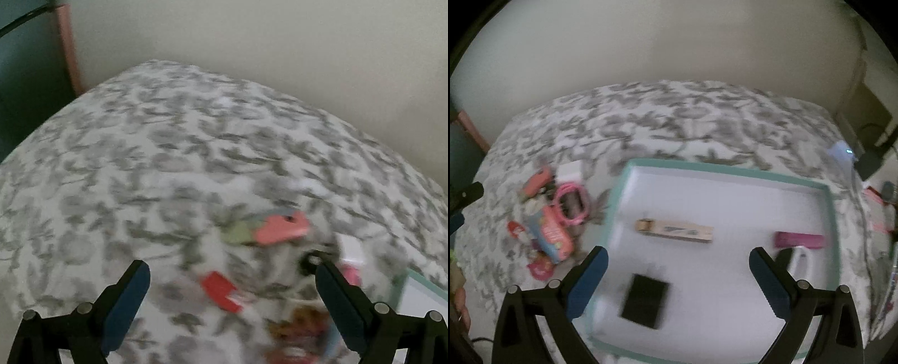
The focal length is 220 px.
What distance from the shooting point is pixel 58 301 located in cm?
18.8

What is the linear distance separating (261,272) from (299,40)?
49.7 cm

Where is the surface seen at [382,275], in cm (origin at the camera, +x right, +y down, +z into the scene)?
(22.1, 12.4, 22.6)

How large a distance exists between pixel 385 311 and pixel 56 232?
36.7 centimetres

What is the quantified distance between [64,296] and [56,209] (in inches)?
5.65

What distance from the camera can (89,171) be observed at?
0.323m

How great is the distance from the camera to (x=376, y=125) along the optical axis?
427mm

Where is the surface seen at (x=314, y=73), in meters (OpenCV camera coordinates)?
(0.213, -0.265, 0.449)

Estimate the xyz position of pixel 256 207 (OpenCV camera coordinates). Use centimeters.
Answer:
(4.3, 3.5, 28.9)

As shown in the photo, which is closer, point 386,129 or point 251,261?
point 251,261

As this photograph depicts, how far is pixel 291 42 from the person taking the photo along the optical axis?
431 mm

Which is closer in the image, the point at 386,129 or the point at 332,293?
the point at 332,293

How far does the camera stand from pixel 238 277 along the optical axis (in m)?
0.230

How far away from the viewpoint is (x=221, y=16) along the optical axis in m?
0.474

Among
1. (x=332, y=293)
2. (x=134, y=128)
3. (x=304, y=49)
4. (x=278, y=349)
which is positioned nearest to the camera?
(x=332, y=293)

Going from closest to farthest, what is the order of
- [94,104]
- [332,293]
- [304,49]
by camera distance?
1. [332,293]
2. [304,49]
3. [94,104]

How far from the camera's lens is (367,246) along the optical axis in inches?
9.96

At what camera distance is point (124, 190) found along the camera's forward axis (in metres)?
0.300

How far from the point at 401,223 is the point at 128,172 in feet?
1.498

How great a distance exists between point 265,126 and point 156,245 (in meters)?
0.288

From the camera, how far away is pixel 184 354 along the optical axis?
0.563 ft

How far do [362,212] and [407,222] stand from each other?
10.8 centimetres

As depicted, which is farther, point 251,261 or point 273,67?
point 273,67
